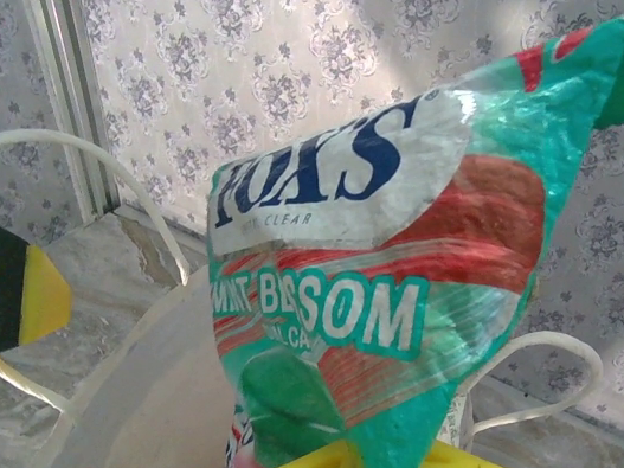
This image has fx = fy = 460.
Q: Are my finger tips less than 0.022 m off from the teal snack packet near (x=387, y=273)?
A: No.
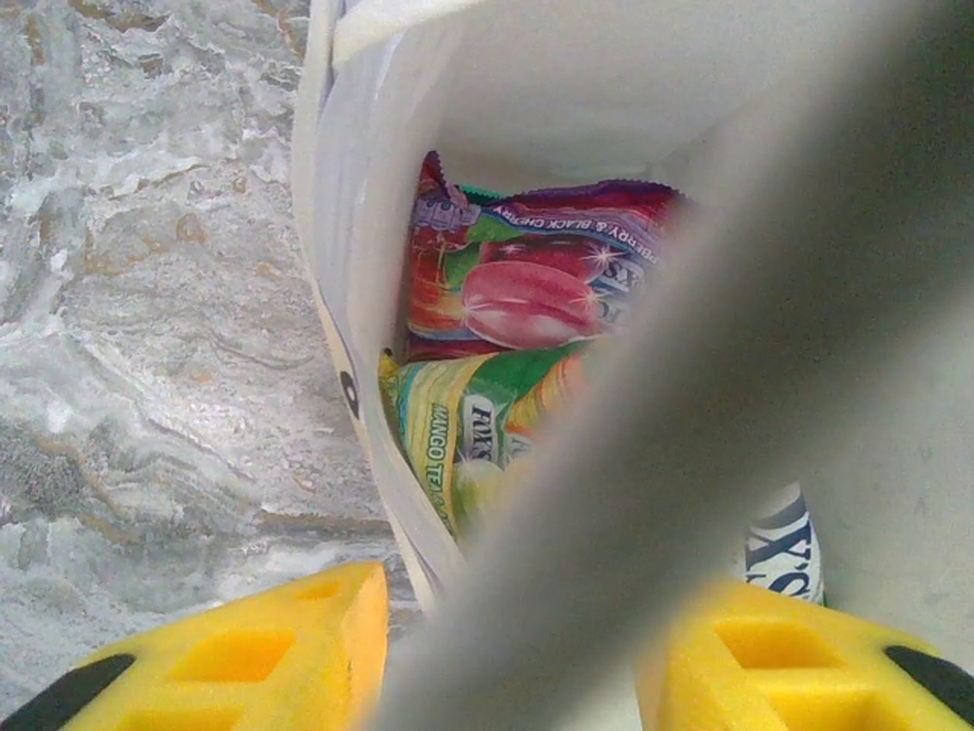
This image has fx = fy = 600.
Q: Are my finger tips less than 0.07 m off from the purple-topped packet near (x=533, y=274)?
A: No.
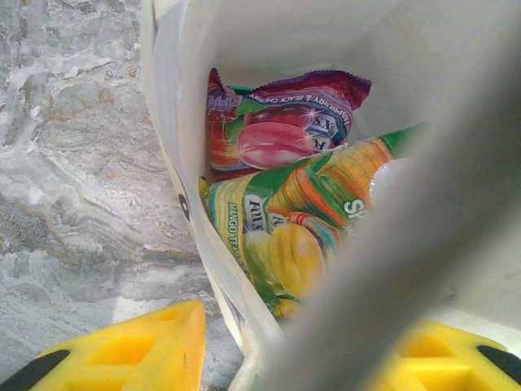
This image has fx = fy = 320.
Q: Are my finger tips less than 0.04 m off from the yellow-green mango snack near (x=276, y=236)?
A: No.
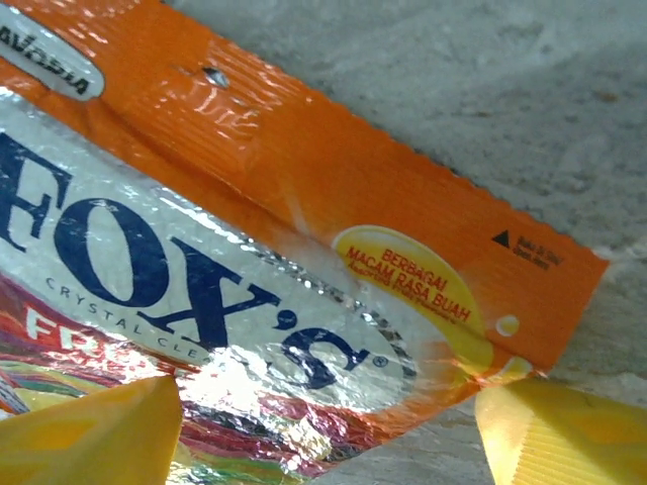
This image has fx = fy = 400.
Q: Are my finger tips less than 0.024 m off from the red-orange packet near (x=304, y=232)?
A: No.
